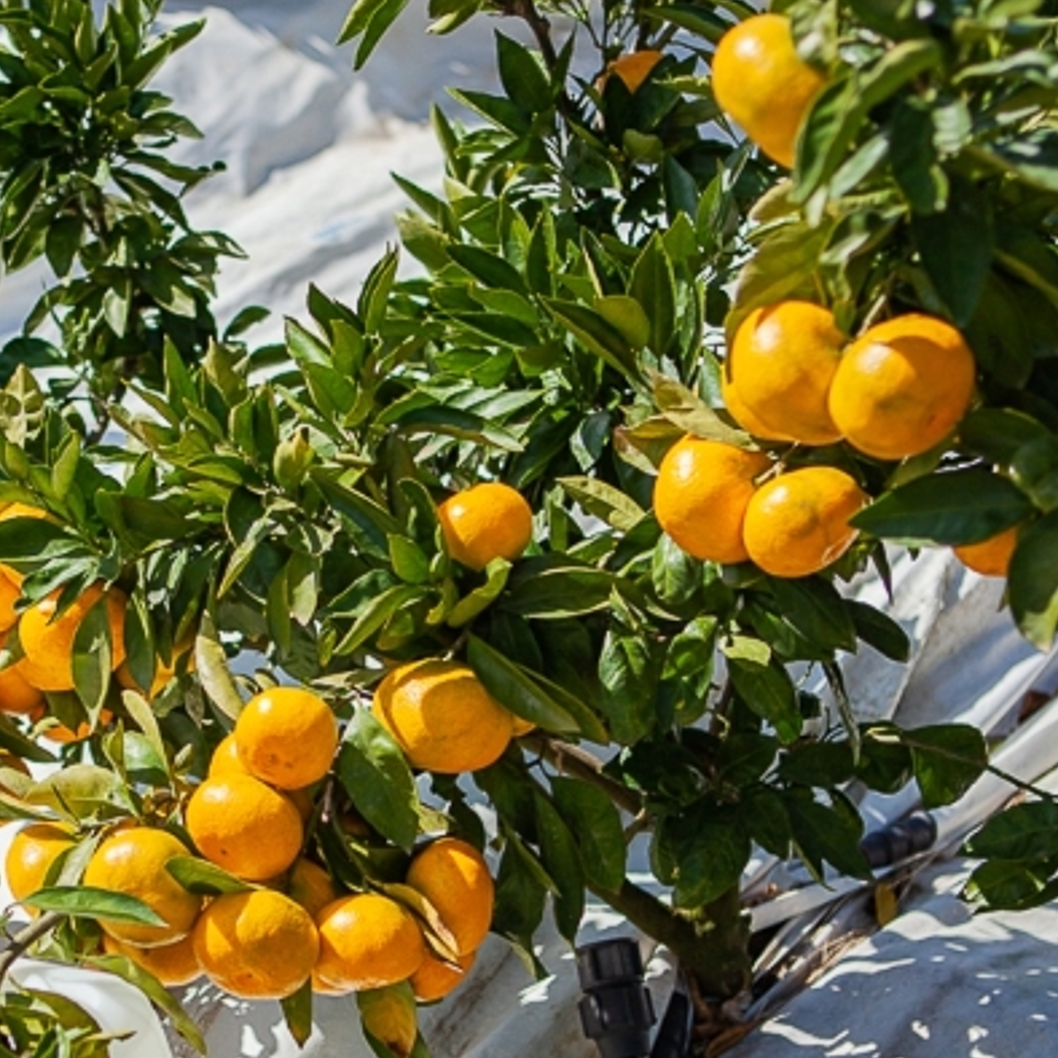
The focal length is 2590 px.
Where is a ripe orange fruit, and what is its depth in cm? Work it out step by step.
Pixel: (903, 388)
Opposite edges: (847, 436), (959, 337)
Size in pixels = √((959 - 847)² + (436 - 337)²) = 149 px
True size ≈ 6.6 cm
Depth = focal length · true size / size in pixels = 2590 · 6.6 / 149 = 114.7 cm
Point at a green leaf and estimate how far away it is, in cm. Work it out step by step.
Pixel: (946, 508)
Opposite edges: (855, 516), (1029, 503)
Size in pixels = √((1029 - 855)² + (516 - 503)²) = 174 px
True size ≈ 7.9 cm
Depth = focal length · true size / size in pixels = 2590 · 7.9 / 174 = 117.6 cm
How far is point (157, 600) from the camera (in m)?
1.40
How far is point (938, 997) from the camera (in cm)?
171.9
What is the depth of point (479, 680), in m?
1.32
